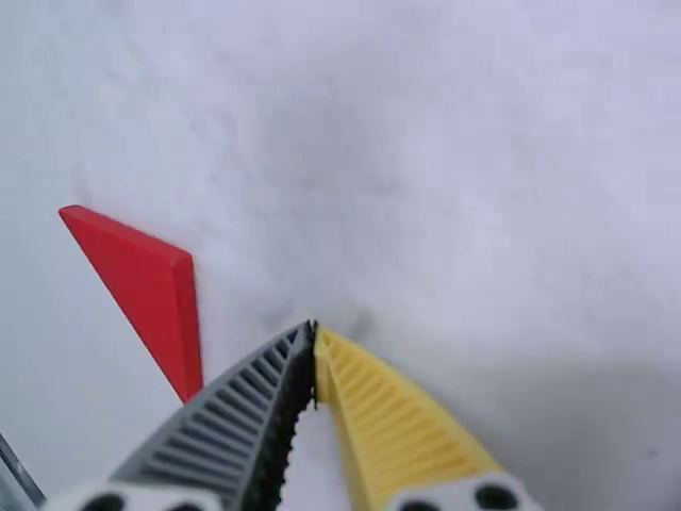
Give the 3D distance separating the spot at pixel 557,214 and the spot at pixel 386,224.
1.6 inches
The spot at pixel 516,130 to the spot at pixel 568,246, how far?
1.0 inches
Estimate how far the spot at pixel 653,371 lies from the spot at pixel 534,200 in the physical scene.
1.7 inches
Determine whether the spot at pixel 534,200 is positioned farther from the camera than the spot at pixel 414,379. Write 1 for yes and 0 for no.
0
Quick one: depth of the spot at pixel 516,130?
3.8 inches
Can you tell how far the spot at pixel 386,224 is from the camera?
4.8 inches
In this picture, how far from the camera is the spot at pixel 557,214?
3.9 inches
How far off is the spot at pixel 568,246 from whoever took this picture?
4.0 inches
